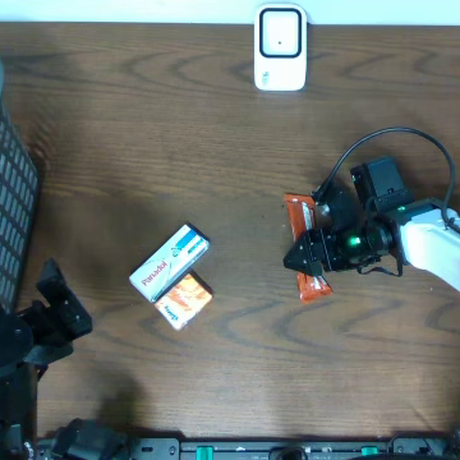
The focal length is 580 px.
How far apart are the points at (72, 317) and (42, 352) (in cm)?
3.9
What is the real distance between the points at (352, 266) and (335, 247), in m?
0.039
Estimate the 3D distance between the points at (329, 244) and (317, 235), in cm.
2.1
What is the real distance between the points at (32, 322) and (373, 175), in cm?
44.8
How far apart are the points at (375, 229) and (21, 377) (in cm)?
45.3
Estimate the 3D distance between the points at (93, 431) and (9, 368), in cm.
36.3
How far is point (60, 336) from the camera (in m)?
0.515
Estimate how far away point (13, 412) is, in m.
0.404
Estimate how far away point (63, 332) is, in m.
0.528
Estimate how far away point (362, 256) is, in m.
0.808
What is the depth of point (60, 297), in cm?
52.3
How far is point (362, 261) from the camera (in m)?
0.821
